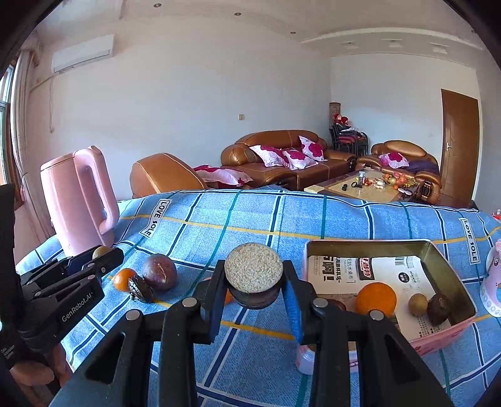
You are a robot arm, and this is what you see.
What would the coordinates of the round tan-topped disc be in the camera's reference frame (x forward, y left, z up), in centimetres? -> [10.3, 0.0, -2.8]
